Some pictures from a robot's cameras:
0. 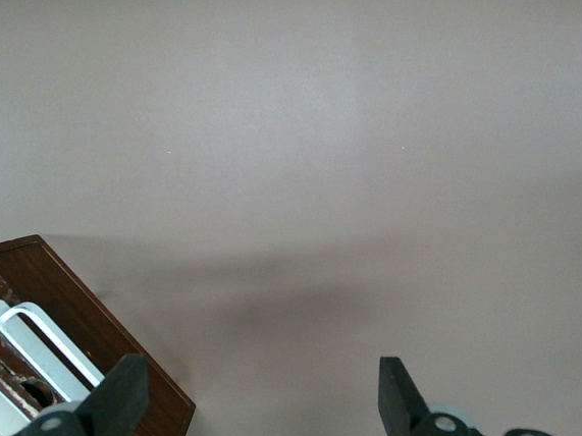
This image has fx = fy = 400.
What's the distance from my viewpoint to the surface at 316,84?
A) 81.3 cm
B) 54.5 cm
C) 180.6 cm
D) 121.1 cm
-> B)
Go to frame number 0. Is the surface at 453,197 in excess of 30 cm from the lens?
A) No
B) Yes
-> B)
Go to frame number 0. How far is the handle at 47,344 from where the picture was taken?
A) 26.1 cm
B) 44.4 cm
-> B)
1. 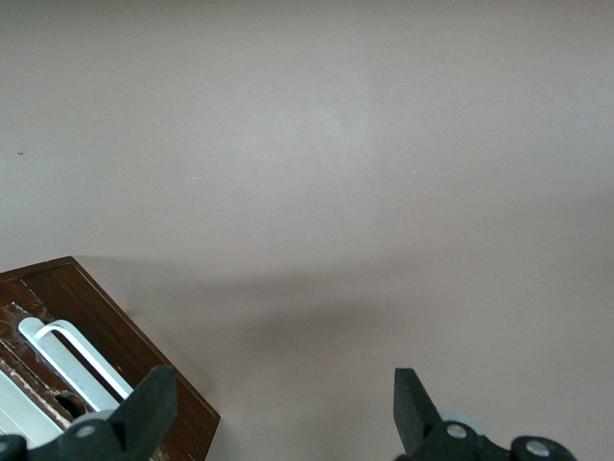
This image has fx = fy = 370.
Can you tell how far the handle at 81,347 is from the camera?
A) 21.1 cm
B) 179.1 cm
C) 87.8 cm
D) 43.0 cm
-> D)
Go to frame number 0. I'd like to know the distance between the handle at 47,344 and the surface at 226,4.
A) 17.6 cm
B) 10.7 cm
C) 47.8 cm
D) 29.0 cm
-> C)
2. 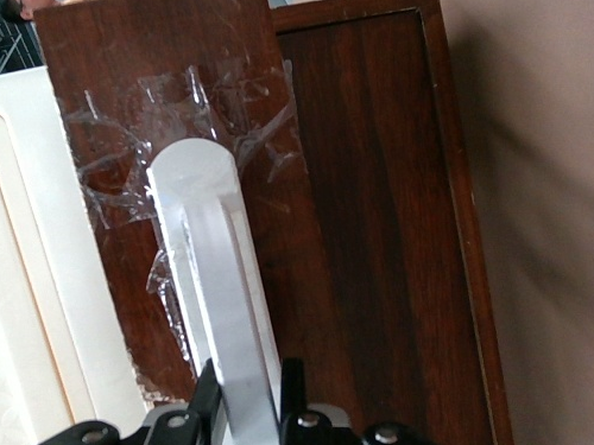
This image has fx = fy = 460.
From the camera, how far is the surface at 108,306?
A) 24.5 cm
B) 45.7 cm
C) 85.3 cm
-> A)
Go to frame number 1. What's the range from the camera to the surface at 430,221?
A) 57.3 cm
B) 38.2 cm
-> A)
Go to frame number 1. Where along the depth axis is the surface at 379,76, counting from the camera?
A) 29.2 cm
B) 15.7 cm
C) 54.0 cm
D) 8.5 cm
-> C)
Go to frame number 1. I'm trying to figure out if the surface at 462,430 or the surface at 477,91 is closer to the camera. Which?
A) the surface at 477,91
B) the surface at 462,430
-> B)
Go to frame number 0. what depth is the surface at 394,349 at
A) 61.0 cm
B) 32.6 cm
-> A)
